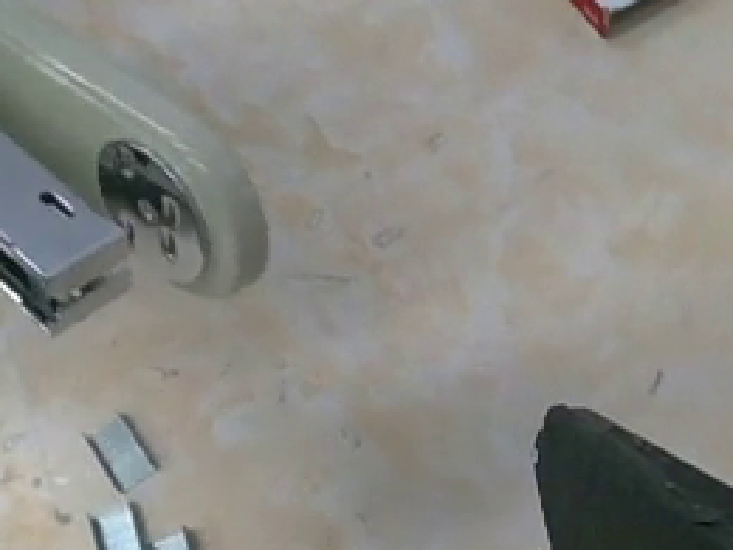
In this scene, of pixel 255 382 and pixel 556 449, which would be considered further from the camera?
pixel 255 382

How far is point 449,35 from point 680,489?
28.9cm

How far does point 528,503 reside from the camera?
305 mm

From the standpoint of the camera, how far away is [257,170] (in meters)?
0.370

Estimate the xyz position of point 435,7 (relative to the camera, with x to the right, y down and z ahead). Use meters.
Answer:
(0.023, -0.094, 0.394)

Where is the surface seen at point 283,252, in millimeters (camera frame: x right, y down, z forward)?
(-27, -7, 353)

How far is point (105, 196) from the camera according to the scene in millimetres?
196

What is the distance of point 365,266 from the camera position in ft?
1.137

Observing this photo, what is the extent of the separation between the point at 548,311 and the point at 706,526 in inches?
8.94

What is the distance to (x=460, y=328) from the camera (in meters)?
0.332

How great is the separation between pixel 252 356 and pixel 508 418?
7.9 cm

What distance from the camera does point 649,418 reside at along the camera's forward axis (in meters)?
0.312

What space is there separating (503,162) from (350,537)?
129mm

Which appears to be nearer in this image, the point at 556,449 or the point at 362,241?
the point at 556,449

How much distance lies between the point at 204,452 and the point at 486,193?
0.119 m

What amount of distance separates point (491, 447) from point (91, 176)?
0.159 metres

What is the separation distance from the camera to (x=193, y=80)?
393 millimetres

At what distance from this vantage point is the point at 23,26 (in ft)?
0.647

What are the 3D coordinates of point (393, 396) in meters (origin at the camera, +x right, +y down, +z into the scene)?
(0.007, 0.035, 0.325)

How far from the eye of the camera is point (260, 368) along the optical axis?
334 mm
